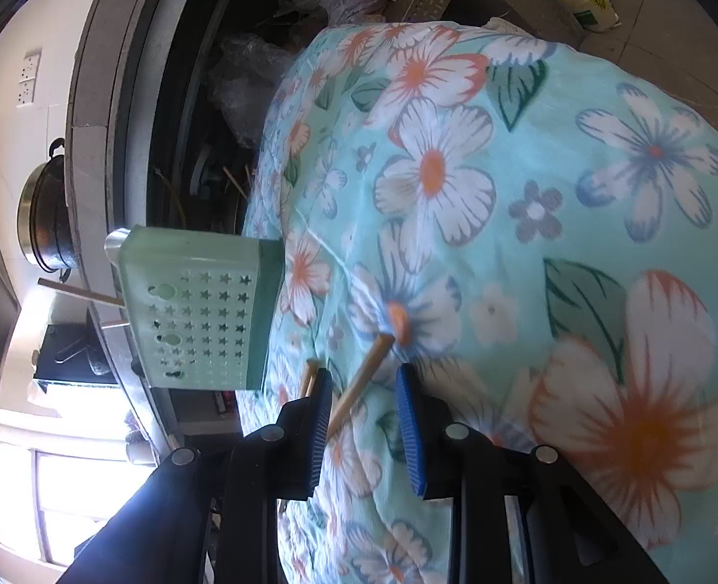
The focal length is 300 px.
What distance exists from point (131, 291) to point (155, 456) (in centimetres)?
112.5

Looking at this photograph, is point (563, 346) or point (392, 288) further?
point (392, 288)

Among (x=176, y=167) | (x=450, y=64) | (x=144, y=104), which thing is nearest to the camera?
(x=450, y=64)

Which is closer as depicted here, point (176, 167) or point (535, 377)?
point (535, 377)

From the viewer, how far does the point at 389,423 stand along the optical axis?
0.116 m

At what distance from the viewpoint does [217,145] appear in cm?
68.2

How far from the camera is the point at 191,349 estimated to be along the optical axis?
261 millimetres

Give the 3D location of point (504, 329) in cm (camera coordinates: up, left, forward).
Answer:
(-1.1, -4.2, 8.0)

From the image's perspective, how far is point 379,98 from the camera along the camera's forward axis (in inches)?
5.44

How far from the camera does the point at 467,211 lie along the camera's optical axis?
0.093 meters

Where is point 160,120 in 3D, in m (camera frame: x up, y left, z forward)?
(0.240, 0.275, 0.300)

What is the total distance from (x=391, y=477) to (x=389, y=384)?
0.138 feet

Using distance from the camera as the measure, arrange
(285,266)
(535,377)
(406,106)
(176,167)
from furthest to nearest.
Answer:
(176,167), (285,266), (406,106), (535,377)

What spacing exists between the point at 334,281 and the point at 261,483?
11.7 cm

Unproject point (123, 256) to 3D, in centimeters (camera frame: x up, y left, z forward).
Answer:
(3.0, 18.2, 18.0)

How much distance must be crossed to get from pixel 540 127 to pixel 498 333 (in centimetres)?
6.4

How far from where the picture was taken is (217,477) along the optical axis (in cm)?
6.5

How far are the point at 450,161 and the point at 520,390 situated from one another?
0.080 metres

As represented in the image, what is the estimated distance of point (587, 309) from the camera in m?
0.060

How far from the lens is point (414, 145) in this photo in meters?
0.115

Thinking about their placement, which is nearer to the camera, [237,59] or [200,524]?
[200,524]

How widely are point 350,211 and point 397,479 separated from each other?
0.129 metres

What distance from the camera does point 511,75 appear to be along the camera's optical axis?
0.074m
